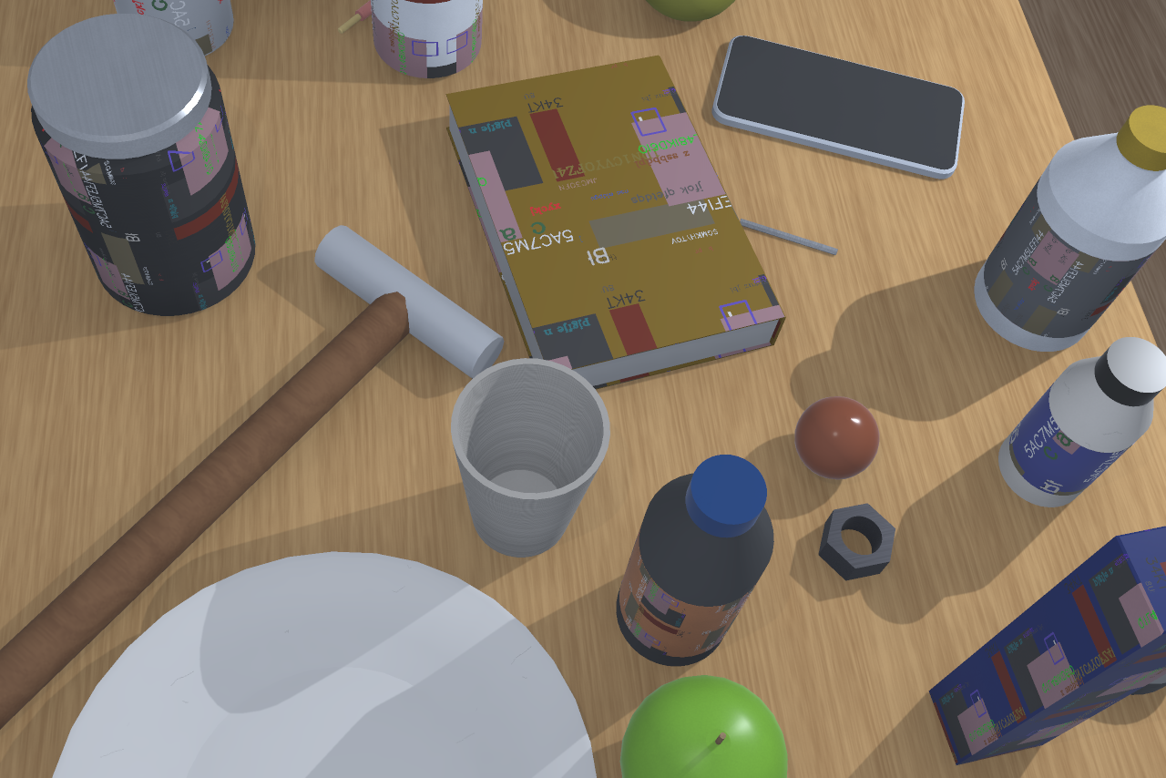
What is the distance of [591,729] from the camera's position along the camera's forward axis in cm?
56.7

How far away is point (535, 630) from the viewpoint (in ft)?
1.929

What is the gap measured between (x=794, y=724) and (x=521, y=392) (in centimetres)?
20.2

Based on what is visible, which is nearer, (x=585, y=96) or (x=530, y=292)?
(x=530, y=292)

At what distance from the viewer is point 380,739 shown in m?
0.552

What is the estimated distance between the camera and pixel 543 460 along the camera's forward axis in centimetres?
61.4

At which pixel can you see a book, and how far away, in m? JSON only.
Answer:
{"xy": [610, 223], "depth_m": 0.676}

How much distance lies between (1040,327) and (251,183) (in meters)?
0.451

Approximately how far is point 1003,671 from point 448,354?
1.012 feet

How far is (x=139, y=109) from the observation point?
542mm

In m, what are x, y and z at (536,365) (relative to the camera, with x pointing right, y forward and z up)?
(-0.021, 0.555, 0.010)

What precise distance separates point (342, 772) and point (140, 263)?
10.41 inches

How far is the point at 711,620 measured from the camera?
530 millimetres

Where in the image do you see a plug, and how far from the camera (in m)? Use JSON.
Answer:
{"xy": [358, 16], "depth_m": 0.768}

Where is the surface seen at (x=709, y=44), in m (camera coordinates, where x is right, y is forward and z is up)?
(0.081, 0.792, 0.222)

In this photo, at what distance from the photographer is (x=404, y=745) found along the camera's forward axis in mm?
552

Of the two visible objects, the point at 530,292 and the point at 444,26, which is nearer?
the point at 530,292

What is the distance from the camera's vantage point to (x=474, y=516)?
58.8 cm

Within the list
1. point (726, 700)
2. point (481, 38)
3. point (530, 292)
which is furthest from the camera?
point (481, 38)
